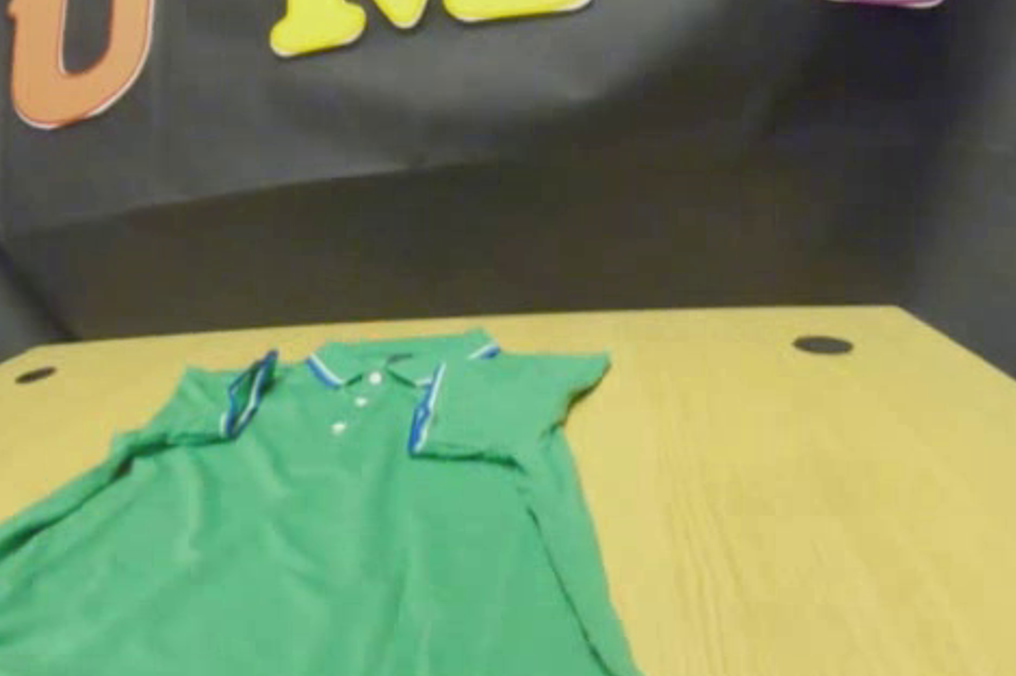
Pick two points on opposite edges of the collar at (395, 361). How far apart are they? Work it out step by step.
Physical size ≈ 16.7 cm
Endpoints: (309, 370), (496, 352)
Size in pixels = √((496 - 309)² + (370 - 352)²) = 188 px
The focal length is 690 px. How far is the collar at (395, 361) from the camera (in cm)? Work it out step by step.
Depth = focal length × physical size / size in pixels = 690 × 16.7 / 188 = 61.3 cm
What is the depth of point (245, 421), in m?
0.51
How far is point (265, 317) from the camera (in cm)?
79.0
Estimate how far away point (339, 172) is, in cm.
67.8
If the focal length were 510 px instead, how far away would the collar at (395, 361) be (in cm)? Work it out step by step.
Depth = focal length × physical size / size in pixels = 510 × 16.7 / 188 = 45.3 cm
